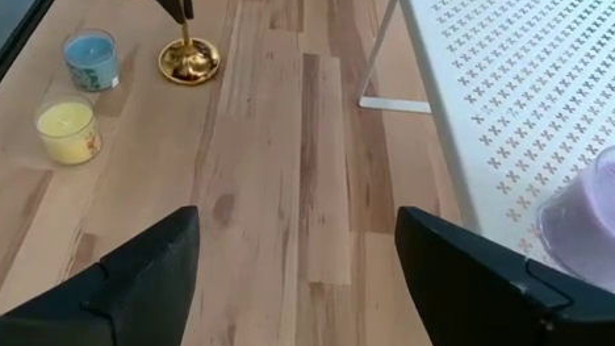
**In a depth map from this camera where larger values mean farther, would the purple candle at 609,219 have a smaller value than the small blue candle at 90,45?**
Yes

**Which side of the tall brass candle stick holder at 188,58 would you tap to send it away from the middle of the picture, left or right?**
Right

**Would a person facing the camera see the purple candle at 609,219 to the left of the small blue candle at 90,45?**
Yes

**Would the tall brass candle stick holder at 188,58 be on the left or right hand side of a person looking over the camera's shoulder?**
Left

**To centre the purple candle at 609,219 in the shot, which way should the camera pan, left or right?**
Right

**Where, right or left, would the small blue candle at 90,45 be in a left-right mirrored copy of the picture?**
Right

